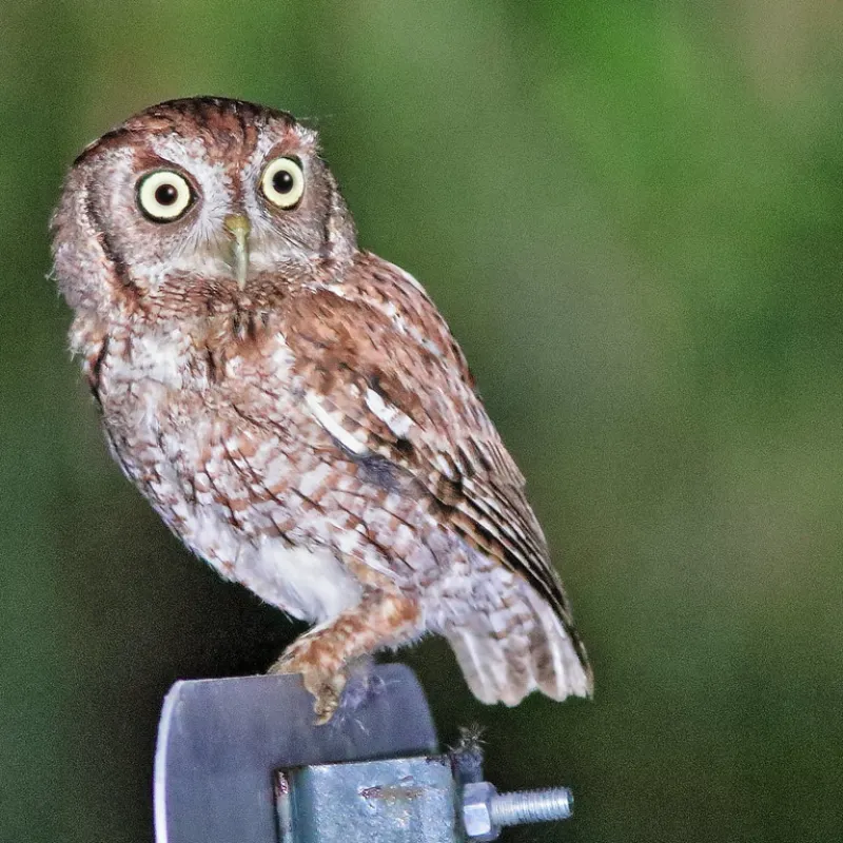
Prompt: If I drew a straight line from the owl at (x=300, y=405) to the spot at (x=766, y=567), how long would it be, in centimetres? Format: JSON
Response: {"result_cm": 15.4}

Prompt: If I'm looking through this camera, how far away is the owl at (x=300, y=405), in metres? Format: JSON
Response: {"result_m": 0.464}

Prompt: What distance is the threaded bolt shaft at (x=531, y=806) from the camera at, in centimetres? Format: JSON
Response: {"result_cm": 42.7}

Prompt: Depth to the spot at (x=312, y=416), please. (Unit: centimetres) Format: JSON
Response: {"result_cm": 46.5}

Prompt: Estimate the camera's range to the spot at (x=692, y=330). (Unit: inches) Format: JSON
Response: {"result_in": 20.0}

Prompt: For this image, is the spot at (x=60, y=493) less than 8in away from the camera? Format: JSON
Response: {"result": false}

